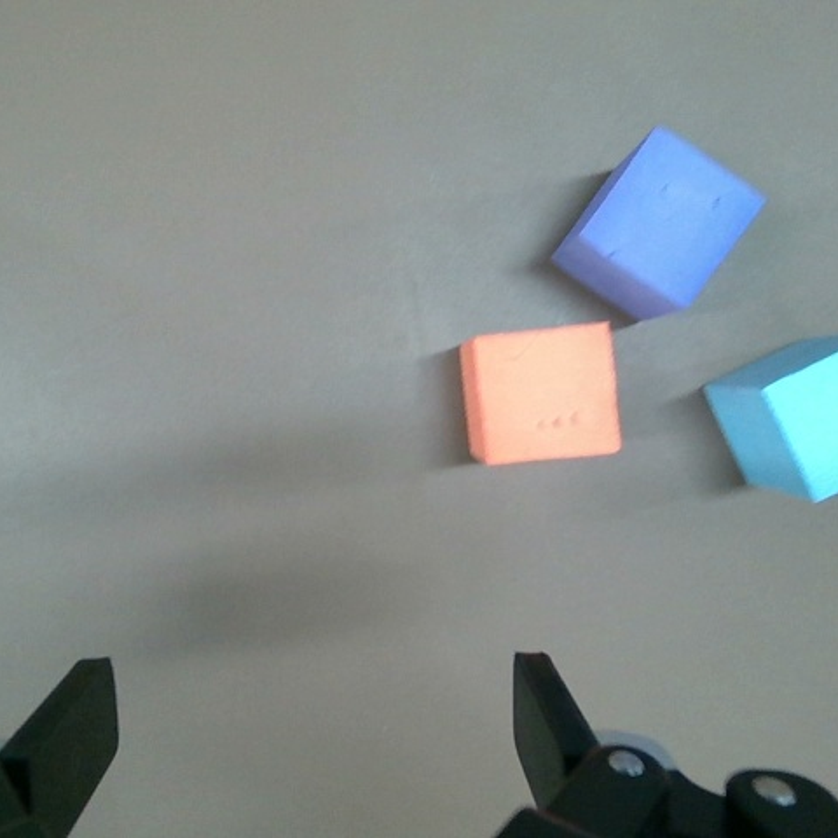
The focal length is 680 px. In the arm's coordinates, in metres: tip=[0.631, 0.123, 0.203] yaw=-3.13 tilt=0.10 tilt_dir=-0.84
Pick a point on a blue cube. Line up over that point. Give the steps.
Blue cube: pixel (673, 210)
Where the gripper would land: (361, 515)
Offset right in the picture ≈ 0.144 m
Offset up in the picture ≈ 0.146 m
Picture right, in the arm's axes = (cos(yaw), sin(yaw)) = (cos(-3.13), sin(-3.13)) = (-1.000, -0.012)
Picture up, in the arm's axes = (-sin(yaw), cos(yaw)) = (0.012, -1.000)
Move = offset right × picture right + offset up × picture up = 0.144 × (-1.000, -0.012) + 0.146 × (0.012, -1.000) = (-0.142, -0.148) m
Target = tip + move = (0.631, 0.123) + (-0.142, -0.148) = (0.489, -0.025) m
Distance to move = √((-0.142)² + (-0.148)²) = 0.205 m
Lined up already (within 0.02 m)? 0.205 ≥ 0.02, so no
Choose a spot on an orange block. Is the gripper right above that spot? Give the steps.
Orange block: pixel (540, 388)
Where the gripper would land: (361, 515)
Offset right in the picture ≈ 0.084 m
Offset up in the picture ≈ 0.068 m
Picture right, in the arm's axes = (cos(yaw), sin(yaw)) = (cos(-3.13), sin(-3.13)) = (-1.000, -0.012)
Picture up, in the arm's axes = (-sin(yaw), cos(yaw)) = (0.012, -1.000)
Move = offset right × picture right + offset up × picture up = 0.084 × (-1.000, -0.012) + 0.068 × (0.012, -1.000) = (-0.083, -0.069) m
Target = tip + move = (0.631, 0.123) + (-0.083, -0.069) = (0.548, 0.054) m
Distance to move = √((-0.083)² + (-0.069)²) = 0.108 m
Lined up (within 0.02 m)? 0.108 ≥ 0.02, so no
